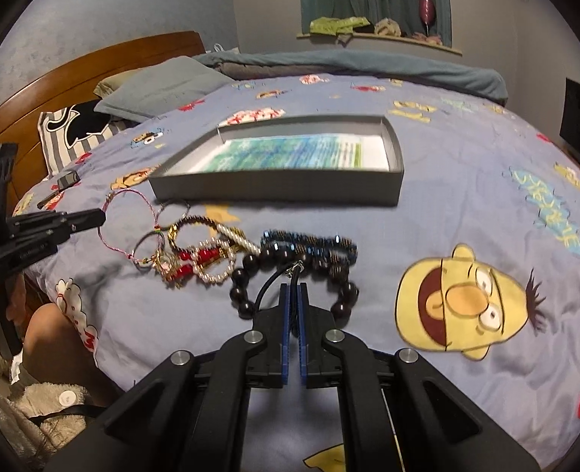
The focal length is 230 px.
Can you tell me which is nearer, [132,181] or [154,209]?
[154,209]

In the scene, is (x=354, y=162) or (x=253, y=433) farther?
(x=354, y=162)

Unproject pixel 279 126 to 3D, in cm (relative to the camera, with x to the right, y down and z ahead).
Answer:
(-1.7, -18.0, 35.5)

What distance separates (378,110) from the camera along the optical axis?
44.7cm

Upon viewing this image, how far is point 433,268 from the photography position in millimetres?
149

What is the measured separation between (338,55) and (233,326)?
1.301 m

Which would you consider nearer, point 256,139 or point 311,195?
point 311,195

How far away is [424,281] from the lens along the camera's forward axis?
146 millimetres

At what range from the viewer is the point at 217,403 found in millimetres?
48

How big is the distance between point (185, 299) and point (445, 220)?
0.782 feet

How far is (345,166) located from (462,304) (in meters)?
0.196

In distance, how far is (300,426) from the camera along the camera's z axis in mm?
110

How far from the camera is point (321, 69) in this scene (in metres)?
0.975

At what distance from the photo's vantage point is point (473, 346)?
4.34 inches

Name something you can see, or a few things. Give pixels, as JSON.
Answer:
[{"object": "pearl strand", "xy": [241, 240]}, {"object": "black bead bracelet", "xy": [252, 263]}, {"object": "dark red bead bracelet", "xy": [197, 221]}, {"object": "blue bead bracelet", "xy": [313, 242]}]

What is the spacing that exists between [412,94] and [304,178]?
0.736 m

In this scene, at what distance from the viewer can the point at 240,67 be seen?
3.527ft

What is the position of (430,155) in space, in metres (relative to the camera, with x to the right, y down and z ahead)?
(0.193, -0.110, 0.265)
